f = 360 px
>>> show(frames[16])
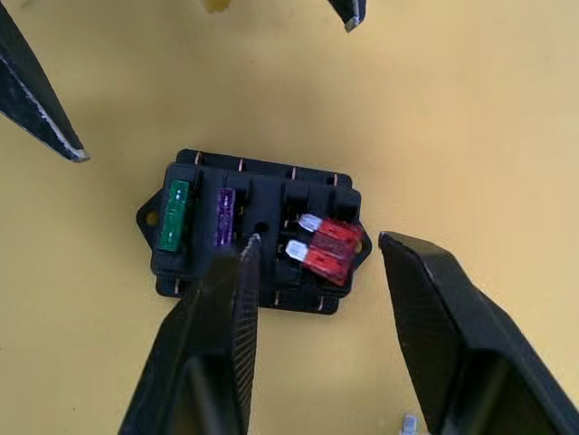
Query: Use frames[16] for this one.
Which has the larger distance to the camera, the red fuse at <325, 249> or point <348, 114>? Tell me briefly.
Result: point <348, 114>
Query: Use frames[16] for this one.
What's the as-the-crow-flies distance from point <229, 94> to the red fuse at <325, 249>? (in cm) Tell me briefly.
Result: Around 7.1 cm, point to point.
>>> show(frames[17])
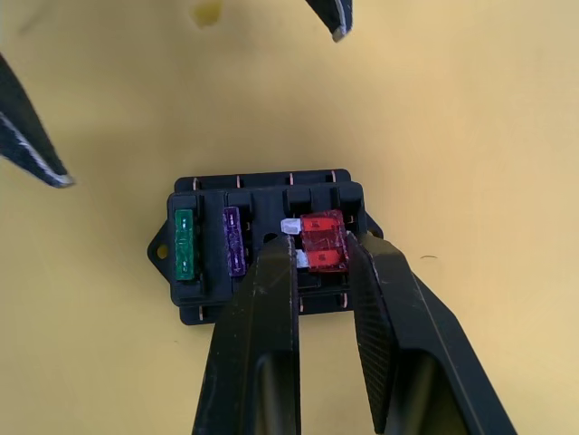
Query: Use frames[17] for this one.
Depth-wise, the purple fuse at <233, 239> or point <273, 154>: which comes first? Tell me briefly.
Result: The purple fuse at <233, 239> sits closer.
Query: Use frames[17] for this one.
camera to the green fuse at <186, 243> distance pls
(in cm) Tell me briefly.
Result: About 10.4 cm from the camera.
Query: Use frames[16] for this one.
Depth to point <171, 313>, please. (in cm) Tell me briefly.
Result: It's roughly 6.7 cm from the lens.
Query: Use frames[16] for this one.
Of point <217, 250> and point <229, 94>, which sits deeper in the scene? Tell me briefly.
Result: Point <229, 94> is more distant.
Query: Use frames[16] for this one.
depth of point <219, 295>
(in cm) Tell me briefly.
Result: Approximately 6.9 cm.
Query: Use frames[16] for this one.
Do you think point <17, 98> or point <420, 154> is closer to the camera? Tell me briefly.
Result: Point <17, 98> is nearer the lens.
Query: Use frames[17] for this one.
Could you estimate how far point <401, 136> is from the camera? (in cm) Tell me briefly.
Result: Roughly 14.1 cm.
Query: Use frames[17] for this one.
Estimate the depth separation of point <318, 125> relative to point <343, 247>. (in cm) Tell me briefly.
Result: About 3.3 cm further away.
